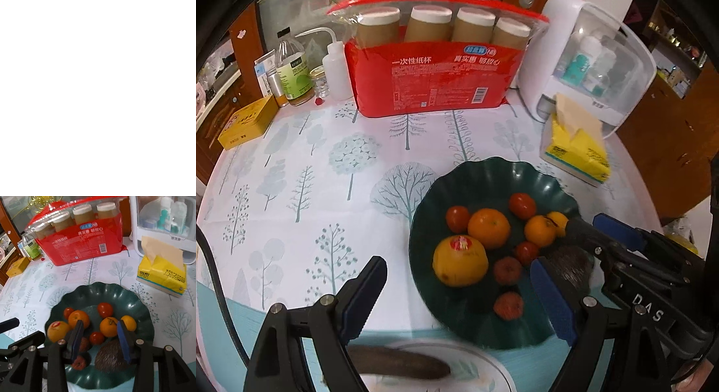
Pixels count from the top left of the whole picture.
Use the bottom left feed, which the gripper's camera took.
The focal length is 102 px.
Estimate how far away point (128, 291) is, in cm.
22.2
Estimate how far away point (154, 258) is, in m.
0.201
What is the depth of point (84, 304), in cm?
24.9
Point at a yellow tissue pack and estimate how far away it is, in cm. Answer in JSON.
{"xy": [163, 276], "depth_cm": 20.1}
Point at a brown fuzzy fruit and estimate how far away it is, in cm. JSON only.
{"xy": [111, 354], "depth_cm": 13.3}
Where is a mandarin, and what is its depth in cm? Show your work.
Location: (108, 327)
Opposite edges: (107, 337), (109, 316)
Size in pixels = sqrt((109 - 107)^2 + (337 - 316)^2) = 21 px
Physical size ≈ 4.0 cm
Distance from the camera = focal length * physical size / size in pixels = 102 * 4.0 / 21 = 19.4 cm
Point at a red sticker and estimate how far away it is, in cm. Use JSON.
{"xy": [55, 324], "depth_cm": 18.3}
